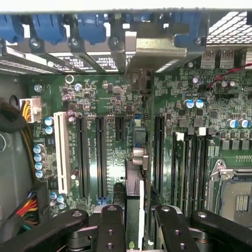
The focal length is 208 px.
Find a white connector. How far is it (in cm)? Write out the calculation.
Location: (65, 153)
Edge pixels: (60, 111), (65, 193)
Span in pixels = sqrt((65 - 60)**2 + (193 - 111)**2) = 82 px
True span ~ 8.6 cm
Depth = focal length * true span / span in pixels = 208 * 8.6 / 82 = 21.8 cm
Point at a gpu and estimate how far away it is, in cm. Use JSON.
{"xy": [135, 184], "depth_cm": 13.8}
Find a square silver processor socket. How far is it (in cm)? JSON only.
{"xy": [243, 197], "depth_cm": 22.9}
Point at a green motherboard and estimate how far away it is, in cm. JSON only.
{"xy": [178, 99], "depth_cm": 21.4}
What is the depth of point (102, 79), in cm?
21.2
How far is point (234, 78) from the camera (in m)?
0.209
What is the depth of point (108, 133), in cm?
22.0
